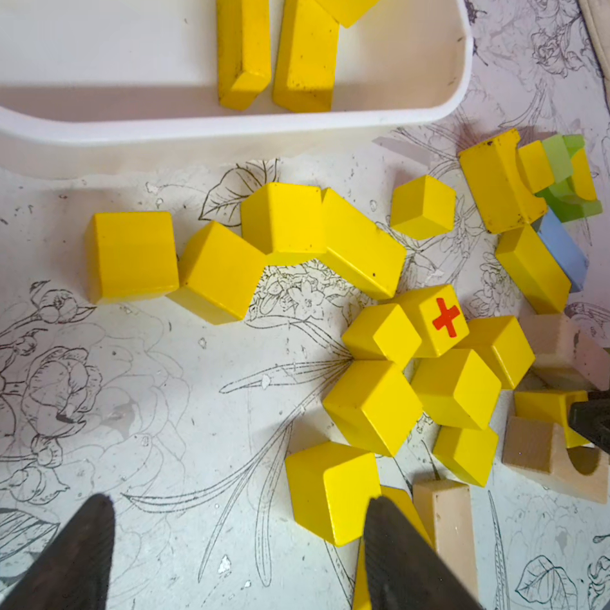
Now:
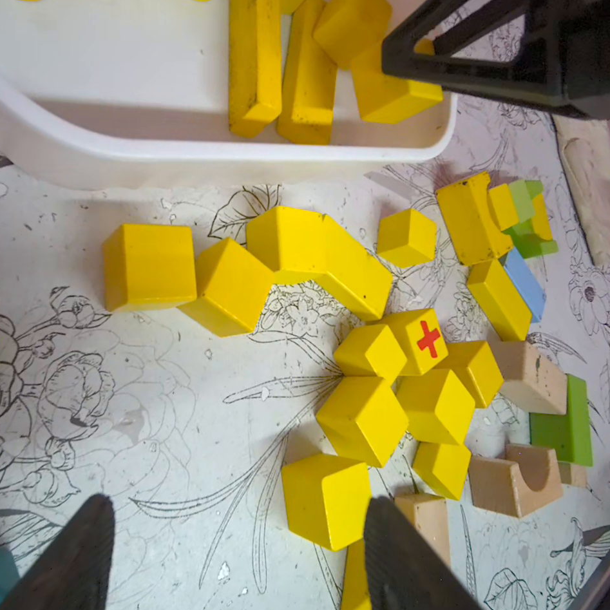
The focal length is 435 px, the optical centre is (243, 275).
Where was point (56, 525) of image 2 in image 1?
[45, 522]
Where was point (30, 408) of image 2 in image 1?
[14, 407]
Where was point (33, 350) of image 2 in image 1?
[14, 347]
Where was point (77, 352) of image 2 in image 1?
[61, 347]
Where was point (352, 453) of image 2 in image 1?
[359, 442]
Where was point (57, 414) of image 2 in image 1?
[42, 411]
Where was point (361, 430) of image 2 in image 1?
[368, 419]
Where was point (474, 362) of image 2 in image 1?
[499, 340]
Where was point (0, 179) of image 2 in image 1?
out of view
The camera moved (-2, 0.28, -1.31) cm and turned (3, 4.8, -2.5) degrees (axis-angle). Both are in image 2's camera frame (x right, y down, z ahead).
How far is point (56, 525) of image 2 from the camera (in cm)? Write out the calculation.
Match in image 1: (45, 522)
Lens distortion: small, but non-square pixels can throw off triangulation
Estimated depth ≈ 16.3 cm
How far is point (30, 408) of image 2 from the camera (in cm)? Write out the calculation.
Match in image 1: (14, 407)
Lens distortion: small, but non-square pixels can throw off triangulation
Estimated depth ≈ 16.5 cm
